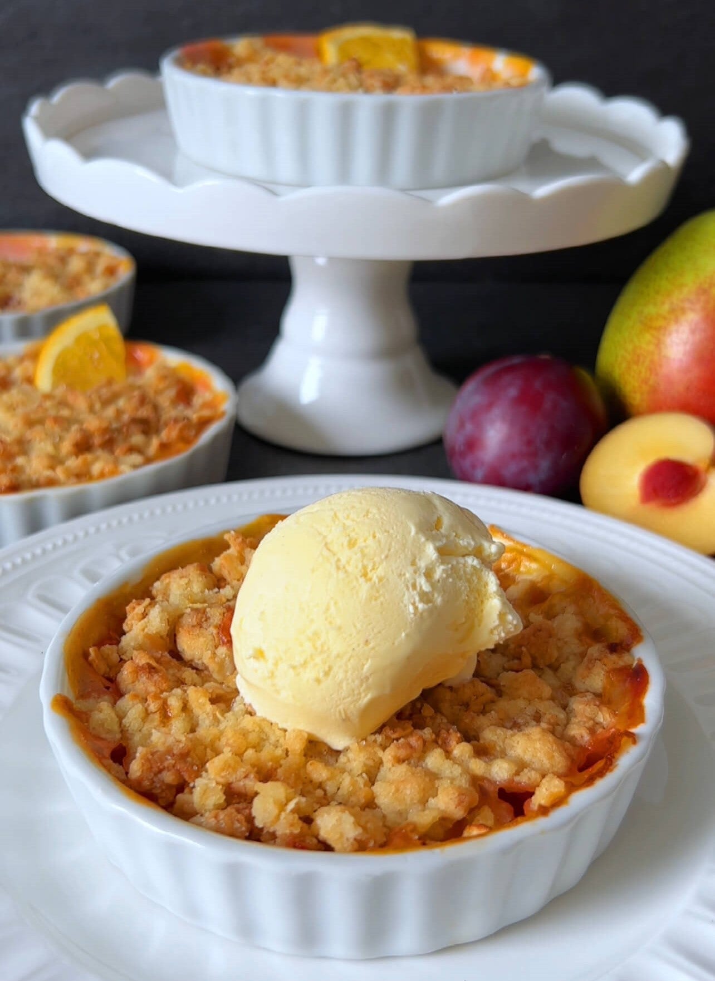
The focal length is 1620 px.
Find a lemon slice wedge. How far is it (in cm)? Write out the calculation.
Location: (370, 46)
Opposite edges: (318, 42), (417, 51)
Apparent span = sqrt((417 - 318)^2 + (51 - 42)^2) = 99 px
True span: about 3.5 cm
Distance = focal length * true span / apparent span = 1620 * 3.5 / 99 = 57.3 cm
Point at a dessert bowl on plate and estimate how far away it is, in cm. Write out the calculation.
Location: (286, 835)
Opposite edges: (45, 727), (625, 806)
Apparent span = sqrt((625 - 45)^2 + (806 - 727)^2) = 585 px
True span: about 12.2 cm
Distance = focal length * true span / apparent span = 1620 * 12.2 / 585 = 33.8 cm
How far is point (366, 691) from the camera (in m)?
0.348
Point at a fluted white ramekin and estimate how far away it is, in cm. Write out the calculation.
Location: (330, 879)
Opposite edges: (89, 825), (581, 874)
Apparent span = sqrt((581 - 89)^2 + (874 - 825)^2) = 494 px
True span: about 10.0 cm
Distance = focal length * true span / apparent span = 1620 * 10.0 / 494 = 32.8 cm
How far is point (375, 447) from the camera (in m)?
0.564
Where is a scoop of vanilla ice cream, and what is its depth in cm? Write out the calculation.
Location: (365, 609)
Opposite edges: (239, 686), (490, 537)
Apparent span = sqrt((490 - 239)^2 + (686 - 537)^2) = 292 px
True span: about 6.4 cm
Distance = focal length * true span / apparent span = 1620 * 6.4 / 292 = 35.5 cm
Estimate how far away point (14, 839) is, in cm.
35.9
